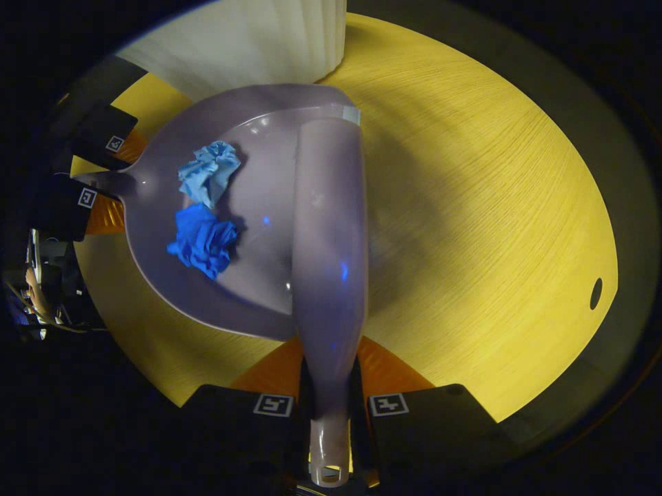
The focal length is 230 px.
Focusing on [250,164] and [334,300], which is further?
[250,164]

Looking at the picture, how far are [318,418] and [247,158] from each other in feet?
0.71

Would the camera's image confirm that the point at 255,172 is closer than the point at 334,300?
No

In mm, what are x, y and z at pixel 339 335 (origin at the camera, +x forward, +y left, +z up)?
(97, -4, -47)

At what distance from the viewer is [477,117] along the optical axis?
14.5 centimetres

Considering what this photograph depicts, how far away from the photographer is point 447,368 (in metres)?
0.16

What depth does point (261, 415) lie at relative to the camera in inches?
2.04

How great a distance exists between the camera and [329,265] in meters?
0.10

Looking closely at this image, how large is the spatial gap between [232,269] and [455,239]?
18.2 cm

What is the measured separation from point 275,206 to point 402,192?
98mm

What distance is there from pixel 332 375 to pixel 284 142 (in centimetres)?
18.8

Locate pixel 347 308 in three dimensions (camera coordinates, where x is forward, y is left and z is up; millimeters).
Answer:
(98, -8, -32)

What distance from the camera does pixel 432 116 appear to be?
14.9 cm

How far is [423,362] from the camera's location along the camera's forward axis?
159mm

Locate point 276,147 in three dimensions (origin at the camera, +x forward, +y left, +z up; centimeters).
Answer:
(16.2, 4.4, 9.5)

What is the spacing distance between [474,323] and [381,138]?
0.19 metres

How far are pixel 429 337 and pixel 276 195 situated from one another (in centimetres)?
18.2

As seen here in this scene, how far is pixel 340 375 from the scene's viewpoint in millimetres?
94

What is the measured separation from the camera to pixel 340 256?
100mm

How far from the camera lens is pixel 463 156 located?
14.9 centimetres

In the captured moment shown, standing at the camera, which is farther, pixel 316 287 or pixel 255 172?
pixel 255 172
